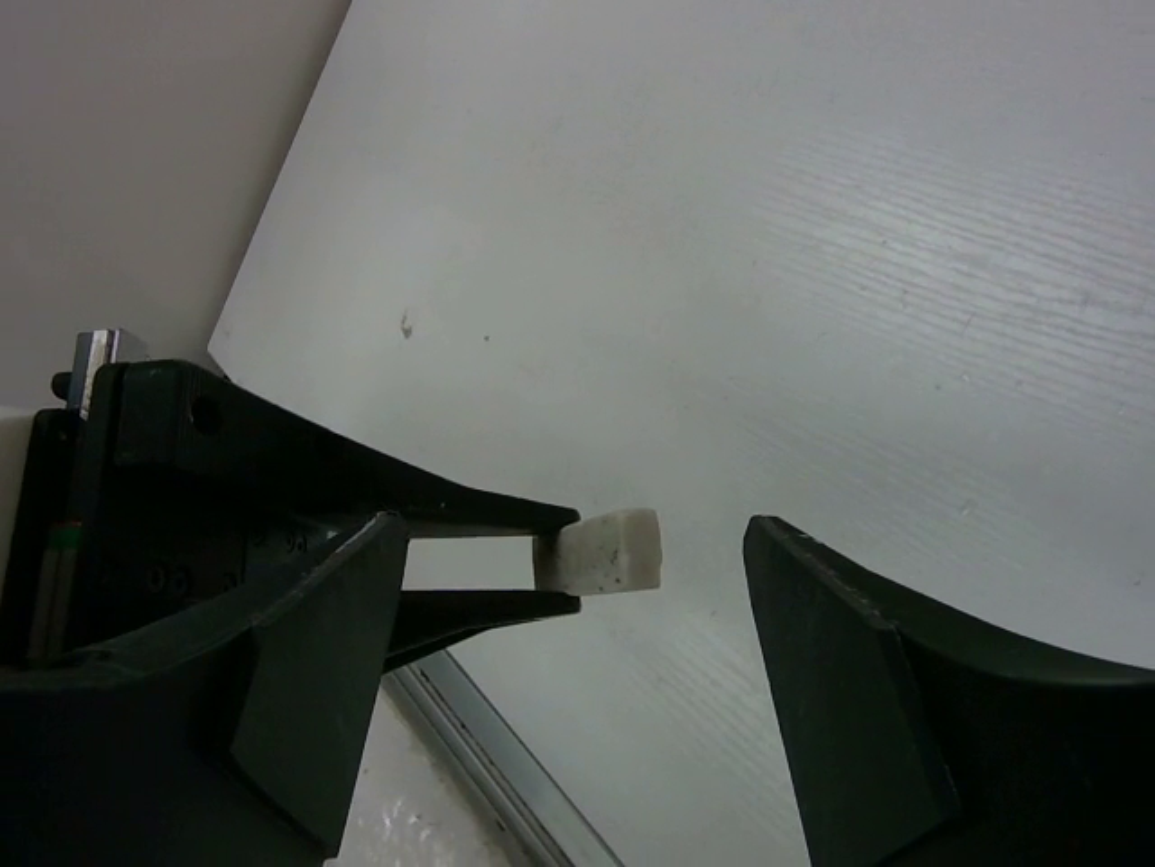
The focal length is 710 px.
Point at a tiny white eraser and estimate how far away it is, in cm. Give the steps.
Pixel: (607, 551)
Endpoints: (593, 520), (600, 593)
Span in pixels = √((600 − 593)² + (593 − 520)²) = 73 px
Physical span ≈ 1.9 cm
Distance = focal length × physical span / span in pixels = 710 × 1.9 / 73 = 18.5 cm
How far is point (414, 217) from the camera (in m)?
0.51
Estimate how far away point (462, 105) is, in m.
0.50
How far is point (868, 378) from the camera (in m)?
0.29
